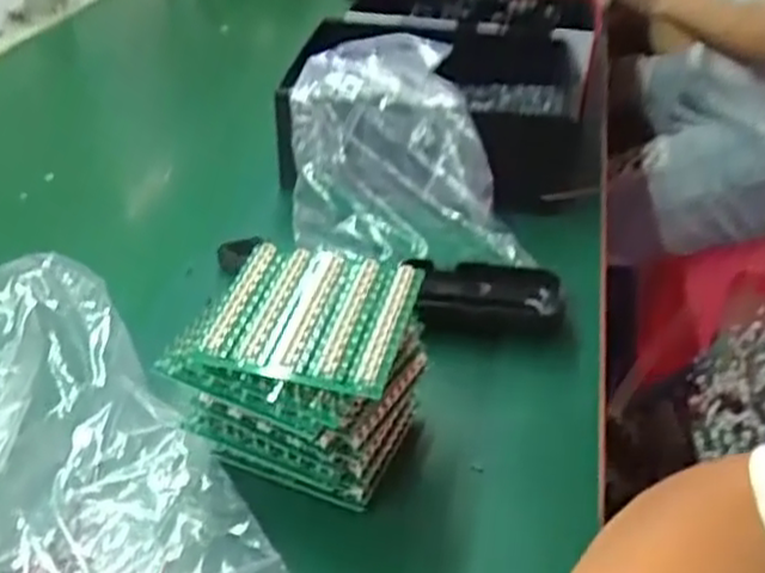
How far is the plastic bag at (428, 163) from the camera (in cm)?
59.0
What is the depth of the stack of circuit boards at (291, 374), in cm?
39.5
